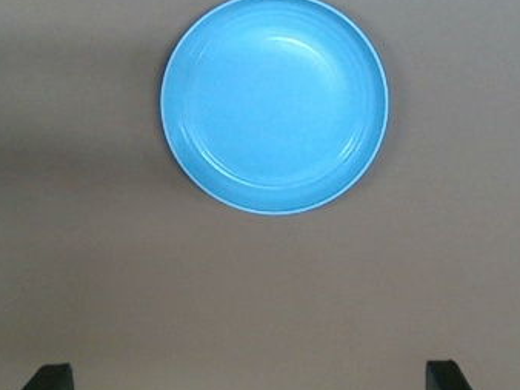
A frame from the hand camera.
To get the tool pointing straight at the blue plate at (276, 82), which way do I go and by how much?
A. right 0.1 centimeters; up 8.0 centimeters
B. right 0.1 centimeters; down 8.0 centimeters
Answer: A
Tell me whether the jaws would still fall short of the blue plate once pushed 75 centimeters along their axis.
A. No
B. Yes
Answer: A
